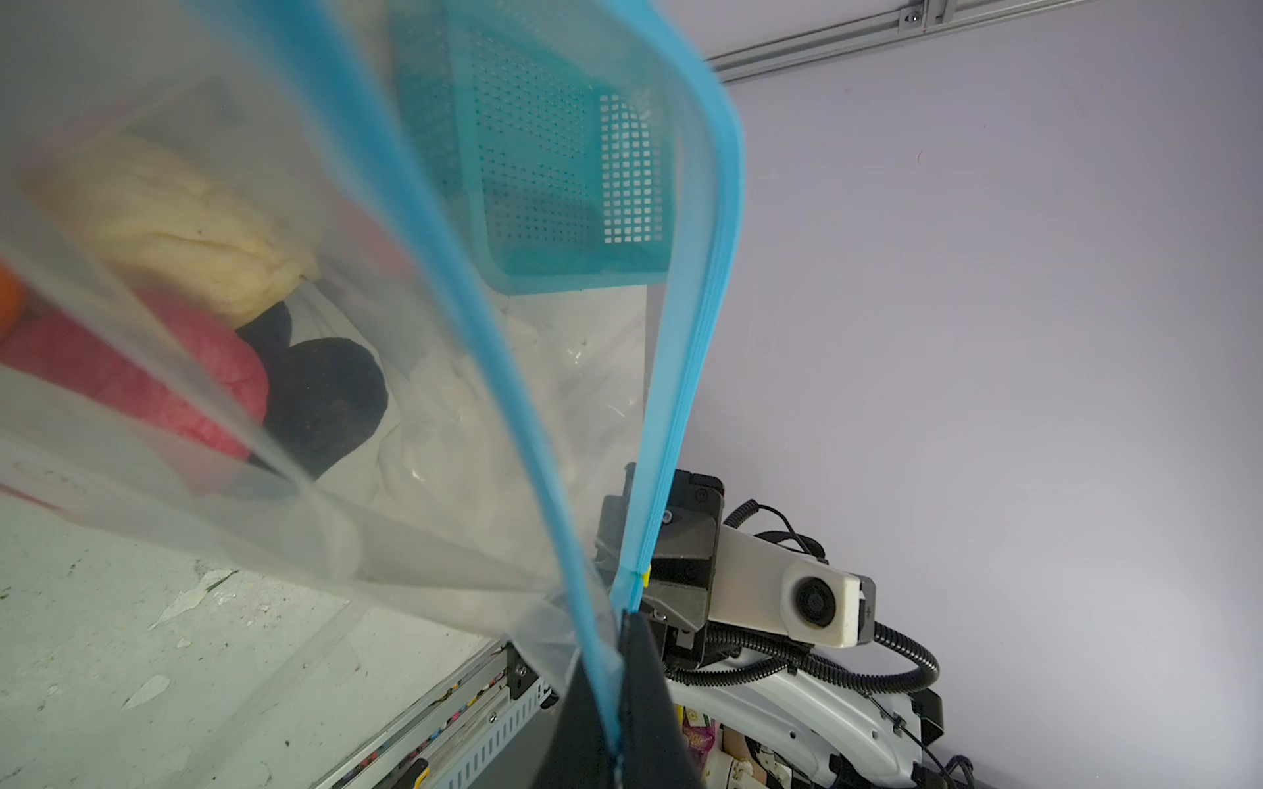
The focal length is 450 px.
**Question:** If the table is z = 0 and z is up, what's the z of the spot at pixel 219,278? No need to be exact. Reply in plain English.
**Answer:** Relative to the table, the height of the spot at pixel 219,278 is 88 mm.

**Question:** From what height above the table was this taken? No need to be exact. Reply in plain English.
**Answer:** The lens's height over the table is 329 mm.

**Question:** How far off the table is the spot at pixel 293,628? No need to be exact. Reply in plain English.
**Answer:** The spot at pixel 293,628 is 0 mm above the table.

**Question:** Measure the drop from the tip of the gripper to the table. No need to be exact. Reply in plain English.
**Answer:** The tool tip's height over the table is 289 mm.

